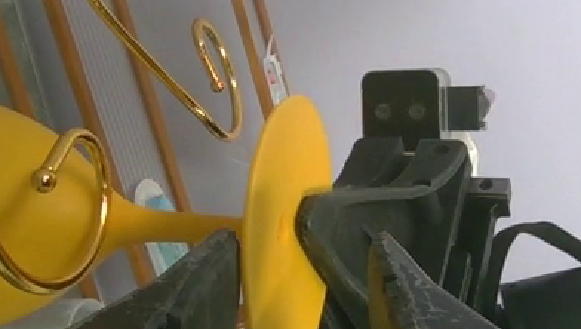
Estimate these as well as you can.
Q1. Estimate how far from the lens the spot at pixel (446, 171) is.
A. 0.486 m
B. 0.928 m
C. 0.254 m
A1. C

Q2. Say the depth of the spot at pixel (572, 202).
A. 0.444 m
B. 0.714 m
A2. B

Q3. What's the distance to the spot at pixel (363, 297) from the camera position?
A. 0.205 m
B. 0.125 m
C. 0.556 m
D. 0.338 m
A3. A

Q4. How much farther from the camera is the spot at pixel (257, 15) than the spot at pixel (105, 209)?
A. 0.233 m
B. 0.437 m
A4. B

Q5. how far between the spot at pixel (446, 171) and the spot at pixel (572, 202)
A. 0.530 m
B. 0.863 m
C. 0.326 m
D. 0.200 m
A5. A

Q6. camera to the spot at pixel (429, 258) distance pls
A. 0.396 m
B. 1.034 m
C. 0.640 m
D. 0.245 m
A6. D

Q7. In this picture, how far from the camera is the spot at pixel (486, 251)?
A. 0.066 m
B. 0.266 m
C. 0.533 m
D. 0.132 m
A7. B

